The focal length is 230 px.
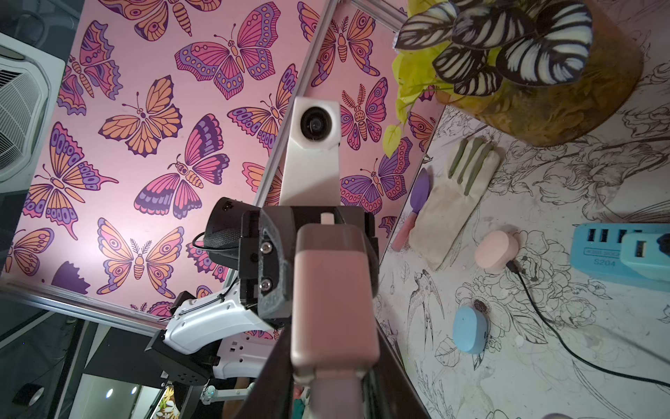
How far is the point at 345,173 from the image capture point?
72.5cm

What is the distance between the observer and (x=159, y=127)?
2.101ft

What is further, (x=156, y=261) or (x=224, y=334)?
(x=156, y=261)

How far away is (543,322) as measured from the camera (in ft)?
0.920

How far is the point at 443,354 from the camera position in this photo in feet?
1.277

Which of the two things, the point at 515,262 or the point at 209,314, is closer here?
the point at 209,314

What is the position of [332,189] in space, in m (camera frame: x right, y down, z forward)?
(0.002, -0.011, 0.180)

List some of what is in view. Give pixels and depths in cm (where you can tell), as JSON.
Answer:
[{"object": "round pink pod", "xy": [496, 250], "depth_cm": 33.9}, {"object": "glove", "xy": [453, 203], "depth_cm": 47.7}, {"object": "black cable", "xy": [536, 305]}, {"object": "blue oval pod", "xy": [471, 329], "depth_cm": 33.3}]

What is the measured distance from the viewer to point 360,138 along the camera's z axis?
2.347 ft

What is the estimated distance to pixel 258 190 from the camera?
667mm

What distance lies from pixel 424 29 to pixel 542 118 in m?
0.213

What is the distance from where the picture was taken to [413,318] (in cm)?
48.3

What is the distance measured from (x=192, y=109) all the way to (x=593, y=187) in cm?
81.0

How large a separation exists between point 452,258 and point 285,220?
0.409 meters

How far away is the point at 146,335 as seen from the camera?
69.4 cm

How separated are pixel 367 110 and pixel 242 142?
37.6 centimetres

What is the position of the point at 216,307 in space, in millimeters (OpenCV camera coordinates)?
(-145, 122, 303)

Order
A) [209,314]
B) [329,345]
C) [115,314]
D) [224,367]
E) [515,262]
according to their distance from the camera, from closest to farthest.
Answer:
[329,345], [209,314], [515,262], [224,367], [115,314]
